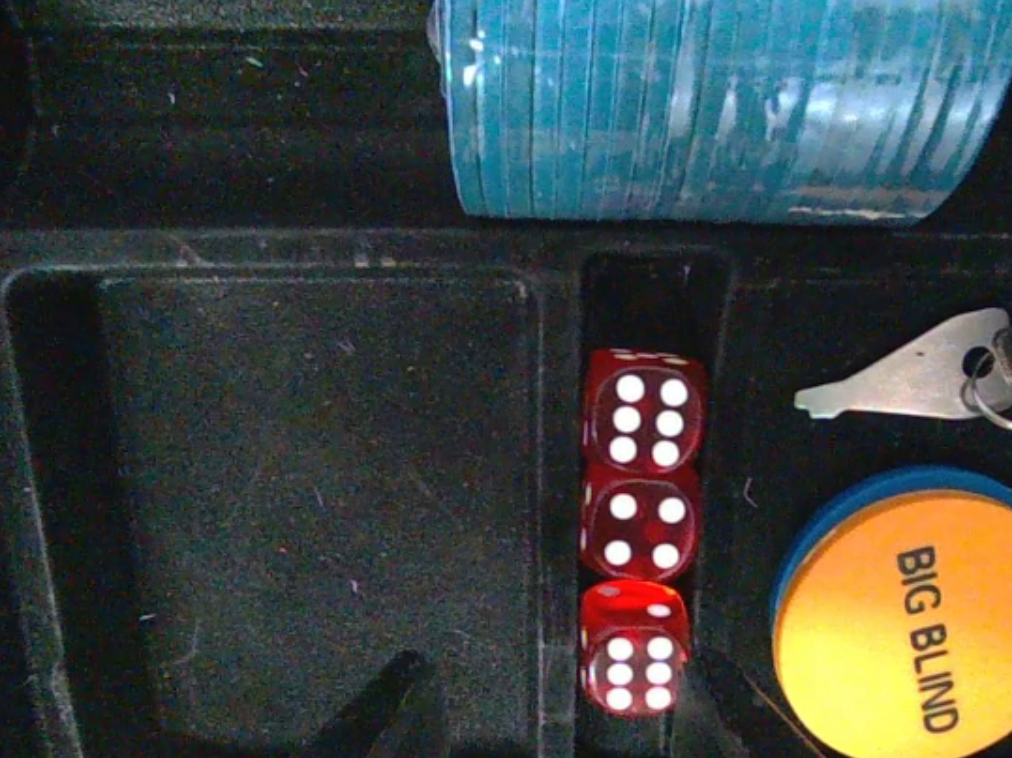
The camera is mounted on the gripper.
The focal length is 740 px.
What's the grasp width for the red die at column 631, row 620?
1.6 centimetres
What's the distance to the red die at column 631, row 620 from the camera position?
11.0 centimetres
How far back from the lens is the small key at column 919, row 379?
11.5 centimetres
Report the depth value at the orange Big Blind disc.
11.7 centimetres
